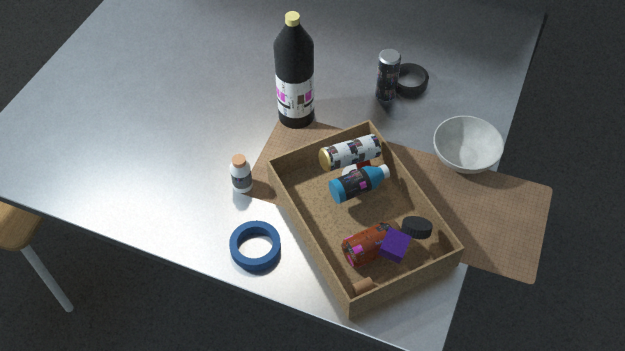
the bottle near (357, 182)–the cap near (416, 227) distance (m)	0.16
the cap near (416, 227) distance from viewpoint (m)	1.31
lens-to-jar near (366, 244) distance (m)	1.31
distance from camera to the spot at (601, 124) (m)	2.68
larger camera distance the spot at (339, 338) or the bottle near (357, 182)	spot at (339, 338)
